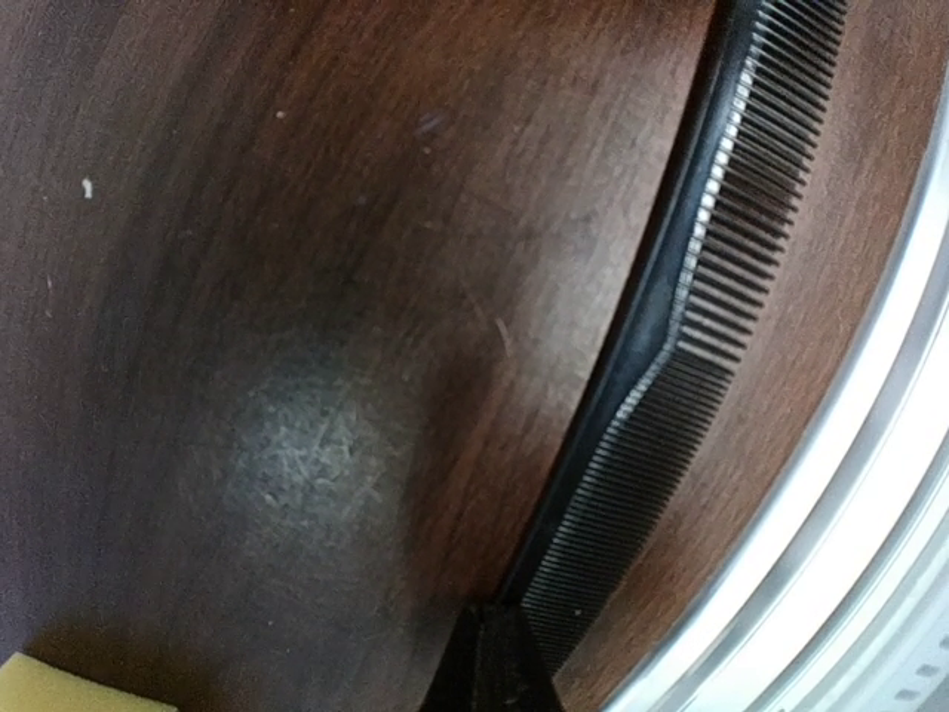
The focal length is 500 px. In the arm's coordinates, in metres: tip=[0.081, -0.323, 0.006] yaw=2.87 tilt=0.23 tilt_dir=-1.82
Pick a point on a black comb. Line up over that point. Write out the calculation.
Black comb: at (746, 141)
Where the gripper would land: (492, 620)
Error right in the picture ≈ 0.044 m
Error up in the picture ≈ 0.095 m
Picture right, in the arm's axes = (cos(yaw), sin(yaw)) = (cos(2.87), sin(2.87)) = (-0.963, 0.268)
Picture up, in the arm's axes = (-sin(yaw), cos(yaw)) = (-0.268, -0.963)
Move = error right × picture right + error up × picture up = 0.044 × (-0.963, 0.268) + 0.095 × (-0.268, -0.963) = (-0.068, -0.080) m
Target = tip + move = (0.081, -0.323) + (-0.068, -0.080) = (0.013, -0.403) m
Distance to move = √((-0.068)² + (-0.080)²) = 0.105 m
Lined up before the move (within 0.02 m)? 0.105 ≥ 0.02, so no
